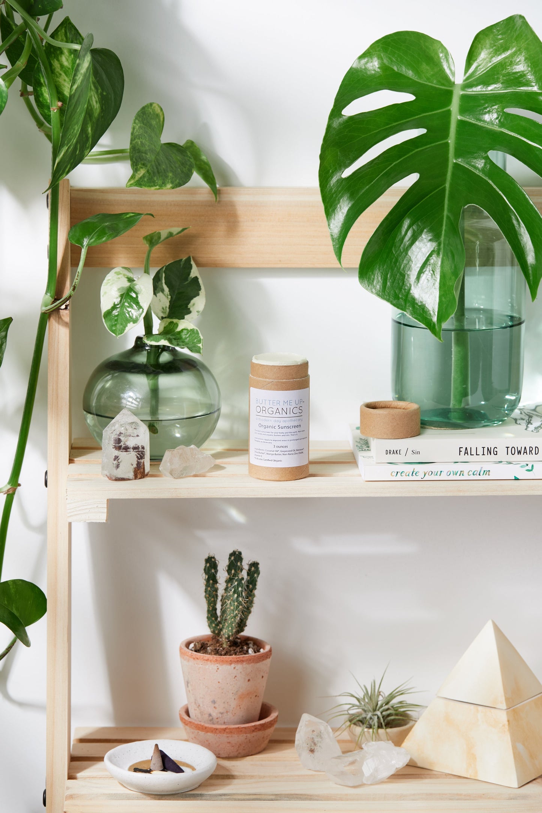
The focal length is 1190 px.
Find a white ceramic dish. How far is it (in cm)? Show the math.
Position in the image: (160, 779)
Edge pixels: (105, 765), (215, 767)
Apparent span = sqrt((215 - 105)^2 + (767 - 765)^2) = 110 px
Real span: about 9.2 cm
Depth = focal length * real span / apparent span = 1190 * 9.2 / 110 = 99.5 cm
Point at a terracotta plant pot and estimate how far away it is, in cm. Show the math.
Position in the image: (231, 733)
Edge pixels: (186, 735), (272, 732)
Apparent span = sqrt((272 - 186)^2 + (735 - 732)^2) = 86 px
Real span: about 7.5 cm
Depth = focal length * real span / apparent span = 1190 * 7.5 / 86 = 103.8 cm
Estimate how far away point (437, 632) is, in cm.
112.9
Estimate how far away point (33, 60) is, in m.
0.991
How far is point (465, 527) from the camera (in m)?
1.116
